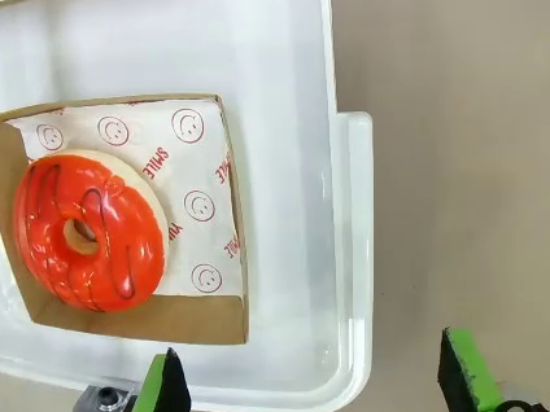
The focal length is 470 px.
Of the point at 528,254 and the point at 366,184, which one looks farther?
the point at 528,254

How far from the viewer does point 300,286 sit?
0.807ft

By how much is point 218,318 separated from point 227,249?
3.9 cm

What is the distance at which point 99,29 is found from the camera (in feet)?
0.71

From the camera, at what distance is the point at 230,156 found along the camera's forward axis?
0.742ft

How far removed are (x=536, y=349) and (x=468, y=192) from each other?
0.12 meters

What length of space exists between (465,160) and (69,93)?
0.683ft

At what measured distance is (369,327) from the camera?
23.3cm

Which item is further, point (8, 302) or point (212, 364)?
point (8, 302)

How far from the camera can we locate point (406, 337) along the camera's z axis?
263 millimetres

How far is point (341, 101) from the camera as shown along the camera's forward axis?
21.8 centimetres

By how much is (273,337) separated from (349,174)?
0.359 ft

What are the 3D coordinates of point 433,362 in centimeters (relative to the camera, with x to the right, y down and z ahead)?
(9.8, 9.6, 26.8)

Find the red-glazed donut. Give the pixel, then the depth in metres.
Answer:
[90, 233], 0.236 metres

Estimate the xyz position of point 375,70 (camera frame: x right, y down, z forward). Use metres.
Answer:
(0.047, -0.063, 0.211)

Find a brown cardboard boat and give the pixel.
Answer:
[231,318]

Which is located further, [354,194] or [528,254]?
[528,254]

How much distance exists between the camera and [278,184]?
0.23 metres

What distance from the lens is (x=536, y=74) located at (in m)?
0.20
